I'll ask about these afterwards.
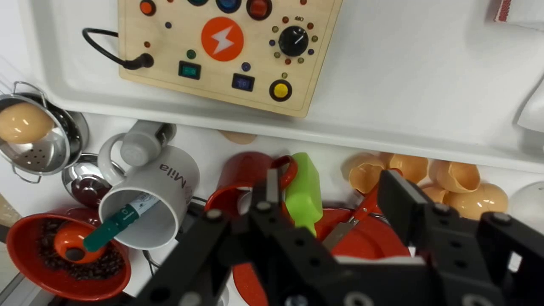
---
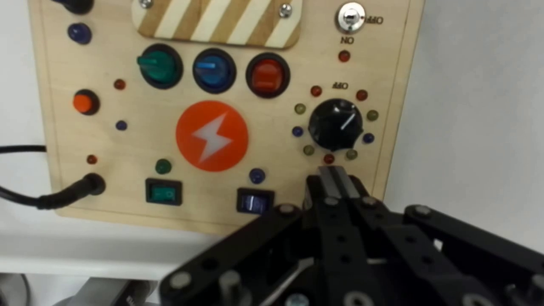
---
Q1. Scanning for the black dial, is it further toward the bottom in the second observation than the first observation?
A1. yes

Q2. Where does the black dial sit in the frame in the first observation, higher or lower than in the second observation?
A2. higher

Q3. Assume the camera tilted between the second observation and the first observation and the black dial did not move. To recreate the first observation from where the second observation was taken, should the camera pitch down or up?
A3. down

